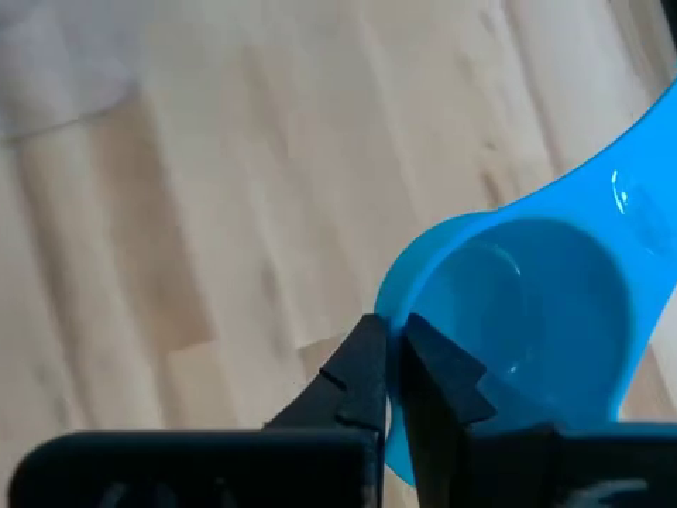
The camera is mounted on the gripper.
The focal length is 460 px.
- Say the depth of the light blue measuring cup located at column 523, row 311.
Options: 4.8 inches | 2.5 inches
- 4.8 inches
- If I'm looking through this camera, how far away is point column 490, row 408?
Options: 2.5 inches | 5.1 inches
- 2.5 inches
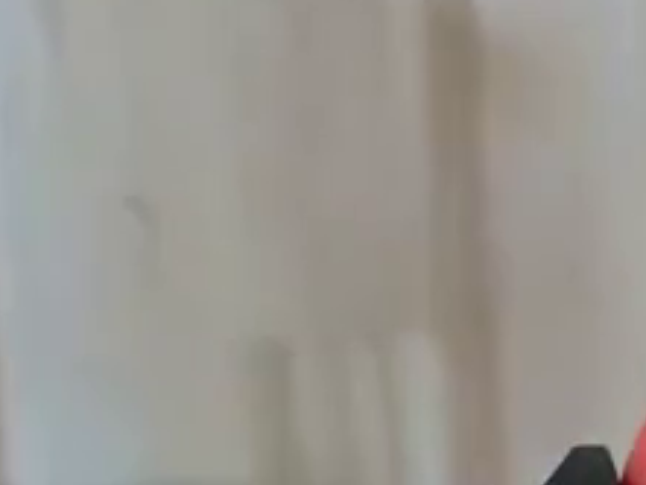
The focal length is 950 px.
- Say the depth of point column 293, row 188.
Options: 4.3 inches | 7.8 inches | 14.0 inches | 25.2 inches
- 7.8 inches
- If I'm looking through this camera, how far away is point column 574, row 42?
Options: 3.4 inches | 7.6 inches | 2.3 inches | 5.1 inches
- 7.6 inches
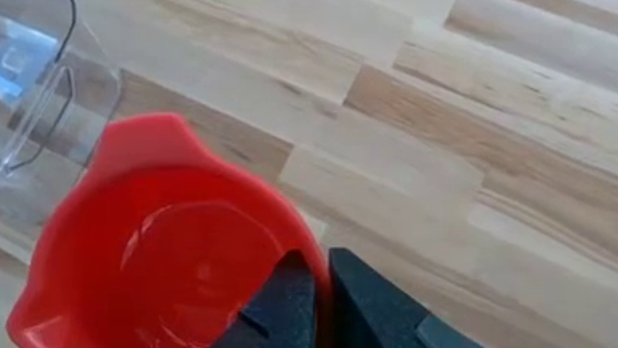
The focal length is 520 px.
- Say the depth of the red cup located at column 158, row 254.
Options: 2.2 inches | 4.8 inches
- 4.8 inches
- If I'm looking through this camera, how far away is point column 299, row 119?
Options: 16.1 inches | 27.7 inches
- 16.1 inches
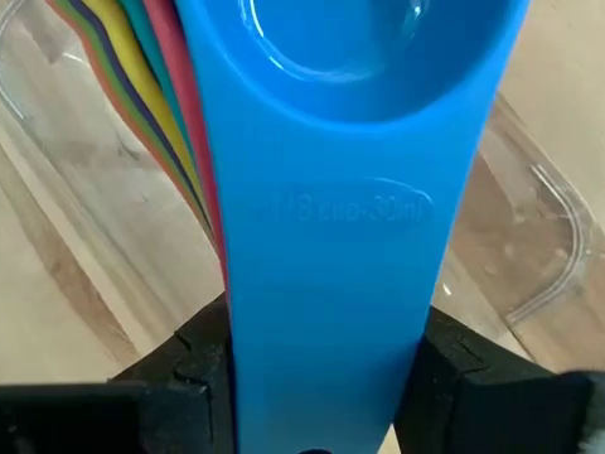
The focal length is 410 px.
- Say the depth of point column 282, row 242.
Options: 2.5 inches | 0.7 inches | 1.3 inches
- 2.5 inches
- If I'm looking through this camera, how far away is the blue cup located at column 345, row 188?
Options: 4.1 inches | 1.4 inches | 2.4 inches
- 2.4 inches
